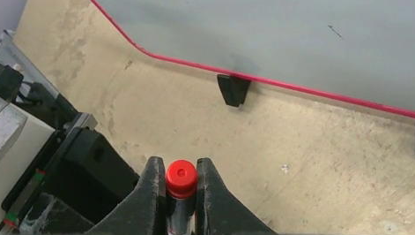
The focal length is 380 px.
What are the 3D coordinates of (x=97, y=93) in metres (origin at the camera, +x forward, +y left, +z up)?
(0.474, 0.139, 0.030)

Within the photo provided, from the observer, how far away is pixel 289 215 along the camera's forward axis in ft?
0.953

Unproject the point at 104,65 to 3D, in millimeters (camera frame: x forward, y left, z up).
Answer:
(475, 130, 64)

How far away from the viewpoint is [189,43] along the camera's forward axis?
0.319 m

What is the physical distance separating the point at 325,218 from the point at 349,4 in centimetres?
15.5

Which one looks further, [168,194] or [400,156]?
[400,156]

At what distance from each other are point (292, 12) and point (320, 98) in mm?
100

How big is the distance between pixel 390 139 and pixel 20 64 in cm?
58.2

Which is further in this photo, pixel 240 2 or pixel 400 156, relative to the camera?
pixel 400 156

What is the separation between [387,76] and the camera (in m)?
0.213

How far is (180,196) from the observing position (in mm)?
105

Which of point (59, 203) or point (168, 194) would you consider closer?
point (168, 194)

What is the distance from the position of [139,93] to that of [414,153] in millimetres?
278

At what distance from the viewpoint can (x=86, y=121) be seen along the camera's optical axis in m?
0.220

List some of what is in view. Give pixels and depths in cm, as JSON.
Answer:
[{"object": "marker", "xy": [182, 179], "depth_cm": 11.7}]

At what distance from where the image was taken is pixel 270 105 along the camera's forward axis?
1.040 feet

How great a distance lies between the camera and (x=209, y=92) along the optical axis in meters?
0.360

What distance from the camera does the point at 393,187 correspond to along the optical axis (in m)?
0.250
